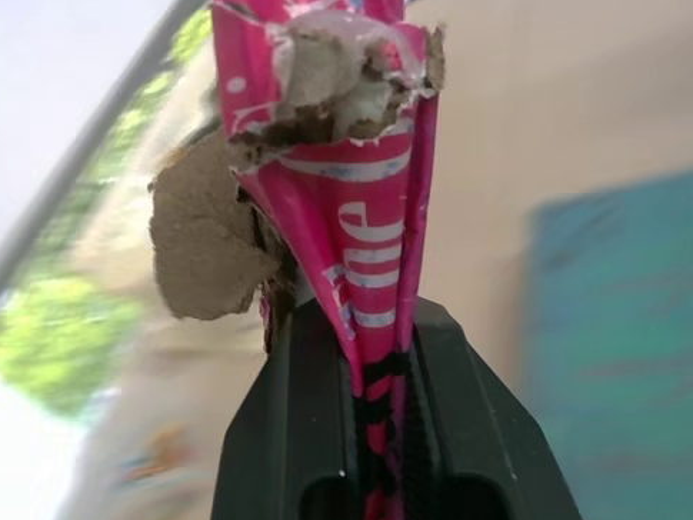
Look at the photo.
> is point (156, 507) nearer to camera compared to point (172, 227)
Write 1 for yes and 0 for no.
0
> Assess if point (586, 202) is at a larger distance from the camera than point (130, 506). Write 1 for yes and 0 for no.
0
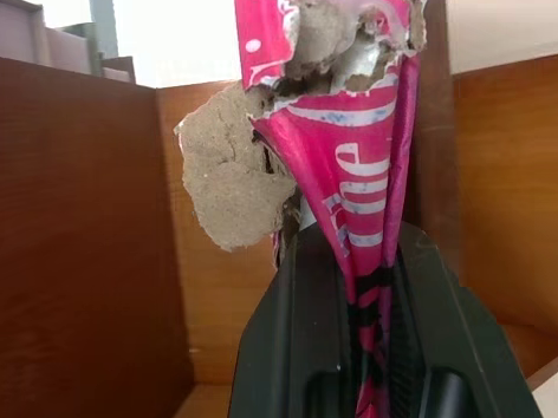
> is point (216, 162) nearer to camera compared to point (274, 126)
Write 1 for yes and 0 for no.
0
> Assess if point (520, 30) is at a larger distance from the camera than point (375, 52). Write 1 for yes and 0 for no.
1
